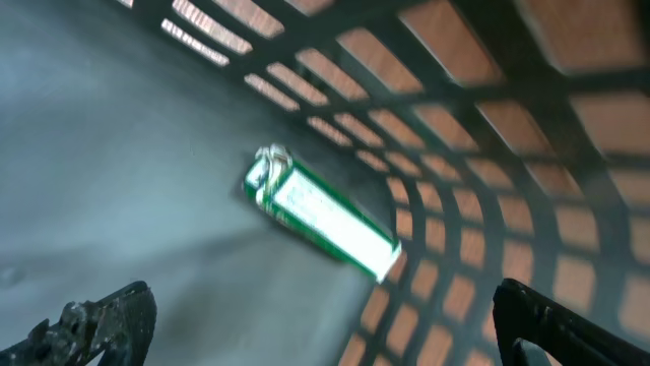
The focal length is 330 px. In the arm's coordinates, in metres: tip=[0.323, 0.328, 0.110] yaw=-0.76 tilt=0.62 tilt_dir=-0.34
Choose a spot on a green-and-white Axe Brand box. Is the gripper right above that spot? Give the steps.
Green-and-white Axe Brand box: at (285, 188)
Where the gripper would land: (225, 213)
Gap right in the image ~ 0.020 m
Gap up in the image ~ 0.018 m
Image right, in the arm's axes = (cos(yaw), sin(yaw)) = (cos(-0.76), sin(-0.76)) = (0.725, -0.689)
Image up, in the arm's axes = (-sin(yaw), cos(yaw)) = (0.689, 0.725)
Move = gap right * image right + gap up * image up = 0.020 * (0.725, -0.689) + 0.018 * (0.689, 0.725) = (0.027, -0.001) m
Goal = tip + move = (0.323, 0.328) + (0.027, -0.001) = (0.350, 0.327) m
Length of the move = sqrt(0.027**2 + (-0.001)**2) = 0.027 m
Lined up (within 0.02 m)? 0.027 >= 0.02, so no
